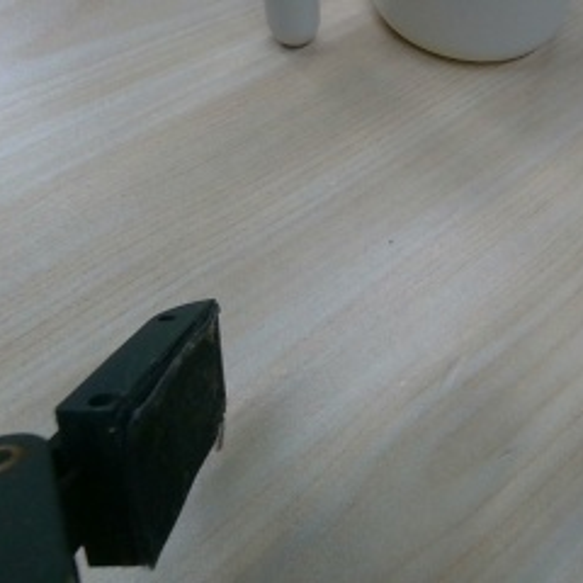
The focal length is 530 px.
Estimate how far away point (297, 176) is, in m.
0.150
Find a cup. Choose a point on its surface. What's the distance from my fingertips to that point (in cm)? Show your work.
Where the fingertips would meet: at (416, 326), depth ≈ 11.4 cm
Cup: at (470, 27), depth ≈ 16.7 cm
Ahead = object depth − fingertip depth = 16.7 − 11.4 = 5.3 cm
Right of the fingertips ≈ 2.2 cm
Down from the fingertips ≈ -9.1 cm
Straight-line distance = √(ahead² + right² + down²) = √(5.3² + 2.2² + (-9.1)²) = 10.8 cm
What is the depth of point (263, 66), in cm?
17.1
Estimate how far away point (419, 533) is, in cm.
10.7
